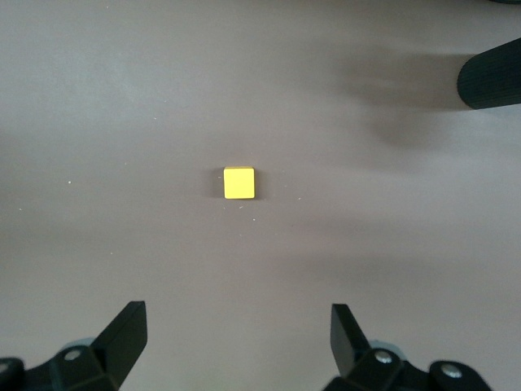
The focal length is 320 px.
(1) Find the offset of the yellow block at (239, 178) from the fingertip point, expressed in the gripper frame.
Solution: left: 0.024 meters, up: 0.047 meters and forward: 0.374 meters
